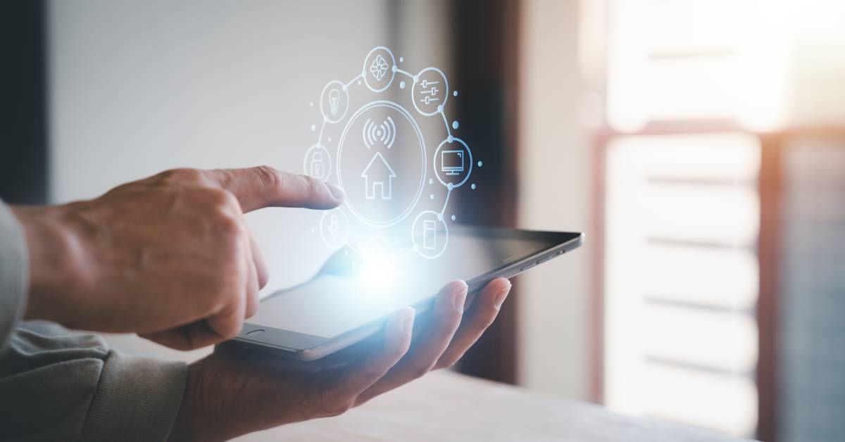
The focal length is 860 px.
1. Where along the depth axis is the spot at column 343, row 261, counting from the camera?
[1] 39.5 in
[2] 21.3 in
[2] 21.3 in
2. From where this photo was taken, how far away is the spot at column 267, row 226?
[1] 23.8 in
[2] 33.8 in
[1] 23.8 in
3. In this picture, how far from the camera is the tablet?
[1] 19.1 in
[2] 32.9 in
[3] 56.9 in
[1] 19.1 in
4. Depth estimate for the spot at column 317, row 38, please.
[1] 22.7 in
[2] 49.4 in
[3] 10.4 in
[1] 22.7 in
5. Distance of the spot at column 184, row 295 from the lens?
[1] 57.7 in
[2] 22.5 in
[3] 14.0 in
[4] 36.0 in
[3] 14.0 in
